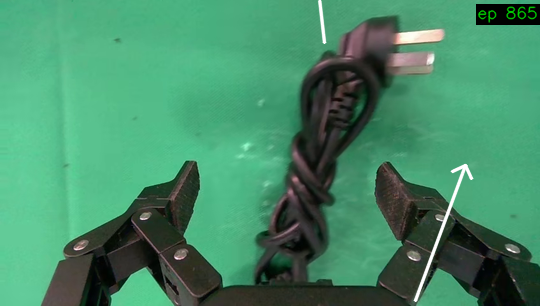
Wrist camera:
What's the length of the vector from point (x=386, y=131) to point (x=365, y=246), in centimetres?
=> 8.5
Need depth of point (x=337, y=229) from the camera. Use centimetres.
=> 20.0
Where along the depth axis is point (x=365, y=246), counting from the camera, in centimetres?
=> 20.0
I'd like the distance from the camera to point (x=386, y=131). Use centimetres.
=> 17.8
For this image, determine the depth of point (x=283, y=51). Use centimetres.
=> 17.4
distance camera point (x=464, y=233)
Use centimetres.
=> 10.3
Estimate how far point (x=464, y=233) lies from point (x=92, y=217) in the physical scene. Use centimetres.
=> 25.5
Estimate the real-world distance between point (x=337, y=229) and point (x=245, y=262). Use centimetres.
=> 7.7
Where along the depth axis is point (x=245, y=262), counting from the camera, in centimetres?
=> 21.8
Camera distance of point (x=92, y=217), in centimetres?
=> 22.9
